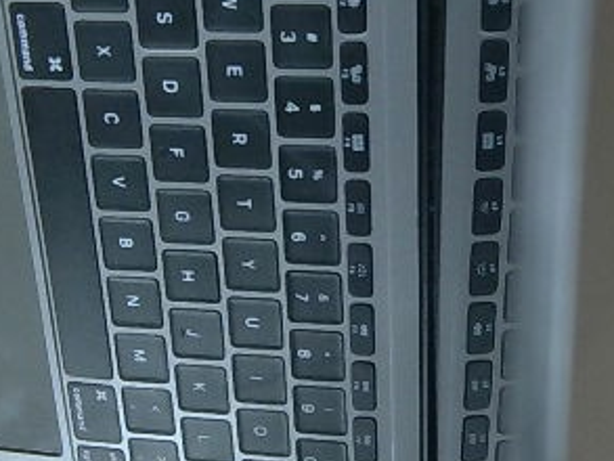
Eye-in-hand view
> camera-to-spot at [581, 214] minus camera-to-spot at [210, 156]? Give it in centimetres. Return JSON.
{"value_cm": 3.9}
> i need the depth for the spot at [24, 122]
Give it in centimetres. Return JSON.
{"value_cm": 24.7}
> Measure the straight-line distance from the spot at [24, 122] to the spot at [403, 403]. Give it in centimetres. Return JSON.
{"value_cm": 12.1}
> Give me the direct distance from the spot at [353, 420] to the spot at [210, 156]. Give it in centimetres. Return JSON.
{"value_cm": 8.2}
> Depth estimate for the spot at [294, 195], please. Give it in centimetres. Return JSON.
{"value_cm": 23.9}
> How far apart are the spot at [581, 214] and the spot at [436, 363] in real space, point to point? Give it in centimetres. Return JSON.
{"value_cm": 6.6}
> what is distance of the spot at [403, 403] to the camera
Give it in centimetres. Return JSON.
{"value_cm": 25.9}
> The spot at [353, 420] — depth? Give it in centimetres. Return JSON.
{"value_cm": 26.5}
